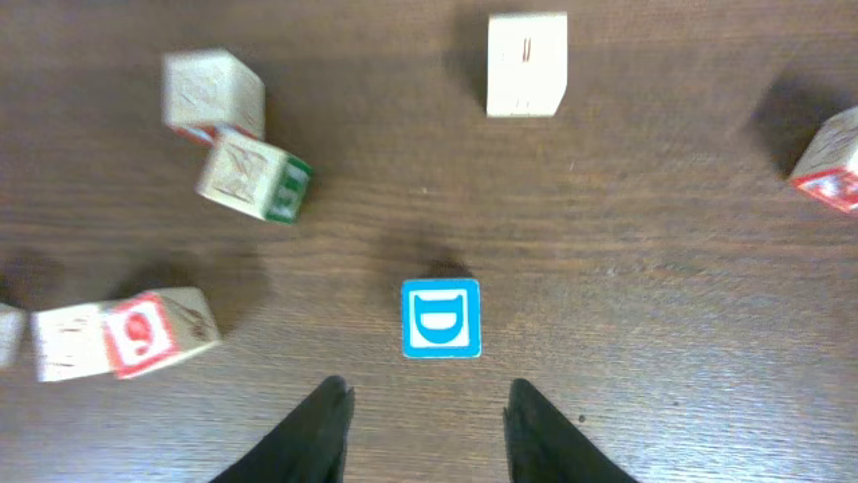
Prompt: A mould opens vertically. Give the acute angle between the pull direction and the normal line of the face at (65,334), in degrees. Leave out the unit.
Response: 0

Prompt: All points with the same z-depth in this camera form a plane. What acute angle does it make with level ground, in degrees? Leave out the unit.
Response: 7

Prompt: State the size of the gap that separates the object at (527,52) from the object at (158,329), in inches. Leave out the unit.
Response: 6.2

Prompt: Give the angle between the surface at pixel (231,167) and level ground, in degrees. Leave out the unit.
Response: 2

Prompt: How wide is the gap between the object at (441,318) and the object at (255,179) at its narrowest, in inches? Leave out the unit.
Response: 2.5

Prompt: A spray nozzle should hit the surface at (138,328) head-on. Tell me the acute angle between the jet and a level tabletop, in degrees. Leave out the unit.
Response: 88

